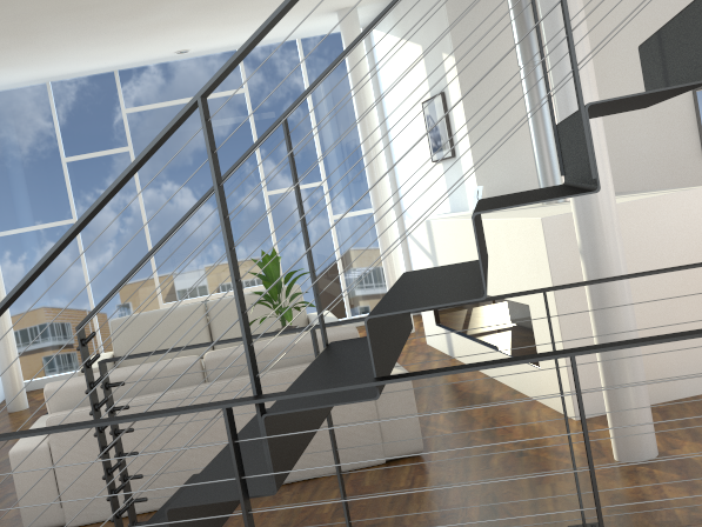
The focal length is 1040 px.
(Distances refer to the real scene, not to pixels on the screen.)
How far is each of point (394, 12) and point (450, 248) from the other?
7.87 feet

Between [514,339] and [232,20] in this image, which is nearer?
[514,339]

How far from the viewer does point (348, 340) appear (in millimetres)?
3006

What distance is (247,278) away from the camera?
336 inches

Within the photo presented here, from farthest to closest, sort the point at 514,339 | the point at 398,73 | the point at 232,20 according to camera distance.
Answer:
1. the point at 398,73
2. the point at 232,20
3. the point at 514,339

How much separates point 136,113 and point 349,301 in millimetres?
2326

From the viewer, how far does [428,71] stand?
6.88 metres

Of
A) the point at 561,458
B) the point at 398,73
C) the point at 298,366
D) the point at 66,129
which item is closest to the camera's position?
the point at 561,458

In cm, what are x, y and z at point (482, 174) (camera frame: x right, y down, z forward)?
(78, -53, 625)

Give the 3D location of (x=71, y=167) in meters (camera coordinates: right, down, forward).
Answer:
(-2.26, -0.77, 8.30)

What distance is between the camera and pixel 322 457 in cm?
412

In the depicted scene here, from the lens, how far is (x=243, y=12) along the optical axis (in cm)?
694

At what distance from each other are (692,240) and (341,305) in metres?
4.57

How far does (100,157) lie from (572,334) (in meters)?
5.10

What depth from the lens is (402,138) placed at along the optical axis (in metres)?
8.05

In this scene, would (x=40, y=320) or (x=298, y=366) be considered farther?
(x=40, y=320)

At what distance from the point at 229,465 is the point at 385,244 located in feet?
17.2

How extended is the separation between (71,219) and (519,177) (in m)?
3.85

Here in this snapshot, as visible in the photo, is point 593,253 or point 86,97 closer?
point 593,253

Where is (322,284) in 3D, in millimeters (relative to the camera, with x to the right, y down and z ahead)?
(-237, 170, 8636)

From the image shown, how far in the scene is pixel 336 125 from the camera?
8.60 metres

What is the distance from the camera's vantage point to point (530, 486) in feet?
11.7

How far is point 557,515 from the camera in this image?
127 inches
